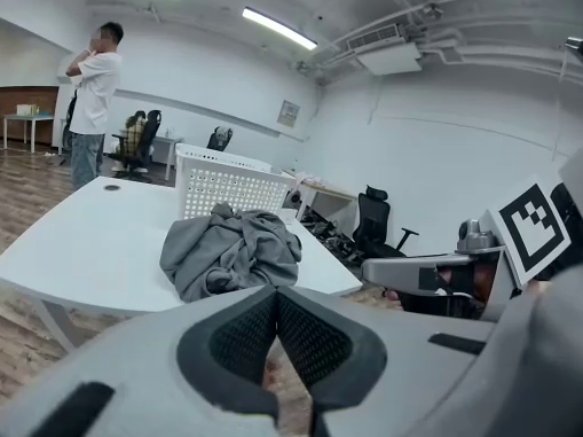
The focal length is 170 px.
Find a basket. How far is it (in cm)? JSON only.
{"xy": [211, 177], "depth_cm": 38.4}
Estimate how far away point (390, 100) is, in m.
2.22
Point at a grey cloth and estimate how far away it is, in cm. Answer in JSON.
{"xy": [219, 252], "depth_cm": 29.1}
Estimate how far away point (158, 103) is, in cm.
282.1
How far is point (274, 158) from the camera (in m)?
4.09
